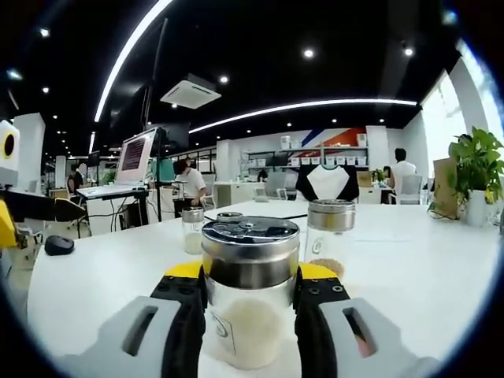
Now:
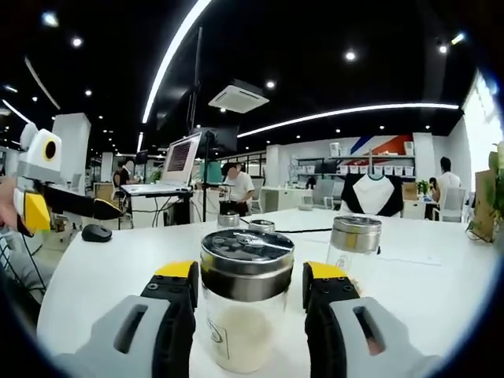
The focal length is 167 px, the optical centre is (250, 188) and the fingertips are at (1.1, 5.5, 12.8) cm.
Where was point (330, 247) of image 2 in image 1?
[308, 229]
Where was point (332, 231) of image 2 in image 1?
[309, 214]
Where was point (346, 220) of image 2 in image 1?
[320, 203]
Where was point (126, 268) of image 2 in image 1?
[96, 281]
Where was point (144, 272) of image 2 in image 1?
[116, 283]
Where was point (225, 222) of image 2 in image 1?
[190, 218]
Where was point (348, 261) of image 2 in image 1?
[325, 243]
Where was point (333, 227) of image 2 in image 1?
[309, 210]
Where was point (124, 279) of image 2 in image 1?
[96, 291]
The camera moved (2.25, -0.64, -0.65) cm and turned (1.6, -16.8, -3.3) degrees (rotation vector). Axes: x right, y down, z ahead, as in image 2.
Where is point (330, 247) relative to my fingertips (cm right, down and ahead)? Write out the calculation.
Match in image 1: (308, 229)
Lens distortion: too large to triangulate
Estimated depth ≈ 14.4 cm
Right of the camera ≈ 7.9 cm
Down from the camera ≈ 5.9 cm
Offset = (right, down, depth) - fingertips = (7.9, 5.9, 14.4) - (1.1, 5.5, 12.8) = (6.8, 0.4, 1.6) cm
Between the fingers? no
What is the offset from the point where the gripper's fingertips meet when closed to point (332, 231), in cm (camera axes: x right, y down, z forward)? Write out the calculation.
Match in image 1: (309, 214)
Lens distortion: too large to triangulate
Estimated depth ≈ 14.3 cm
Right of the camera ≈ 7.9 cm
Down from the camera ≈ 4.2 cm
Offset = (right, down, depth) - fingertips = (7.9, 4.2, 14.3) - (1.1, 5.5, 12.8) = (6.8, -1.3, 1.5) cm
Between the fingers? no
